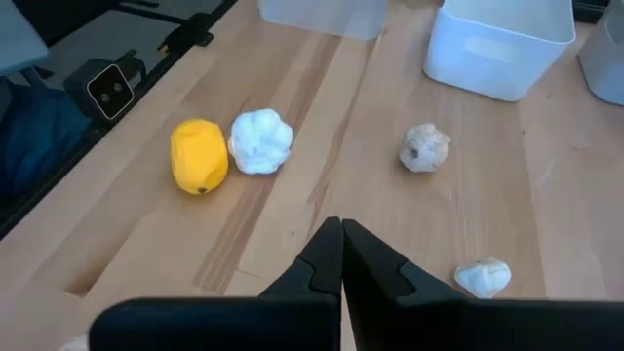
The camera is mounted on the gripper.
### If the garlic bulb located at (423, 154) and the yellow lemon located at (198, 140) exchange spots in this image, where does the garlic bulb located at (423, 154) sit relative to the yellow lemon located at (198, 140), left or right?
left

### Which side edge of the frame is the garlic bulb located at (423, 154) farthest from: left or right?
left

